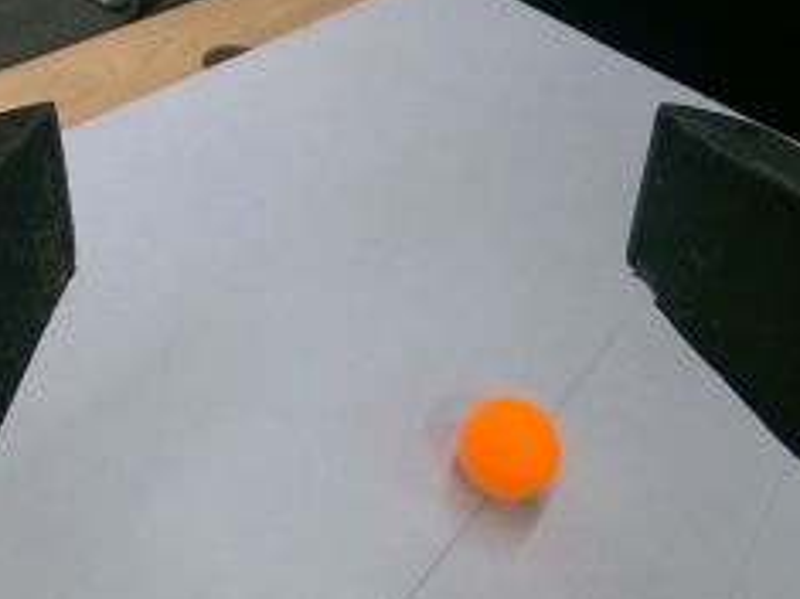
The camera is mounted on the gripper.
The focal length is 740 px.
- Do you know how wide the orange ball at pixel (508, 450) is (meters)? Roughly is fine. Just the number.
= 0.04
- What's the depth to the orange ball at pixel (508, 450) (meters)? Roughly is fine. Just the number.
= 0.29
